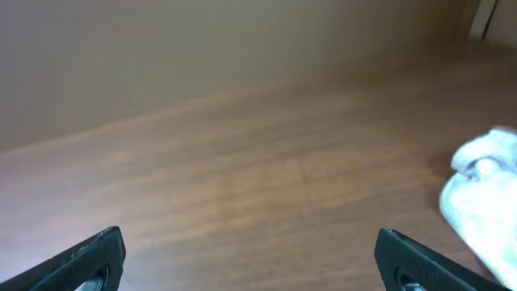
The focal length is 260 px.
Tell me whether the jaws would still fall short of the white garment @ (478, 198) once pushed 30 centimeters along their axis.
nope
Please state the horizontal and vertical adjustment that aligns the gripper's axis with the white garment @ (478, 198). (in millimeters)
212 millimeters right and 79 millimeters down
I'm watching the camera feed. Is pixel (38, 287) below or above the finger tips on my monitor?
below
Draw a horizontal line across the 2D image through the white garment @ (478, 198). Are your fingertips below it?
yep
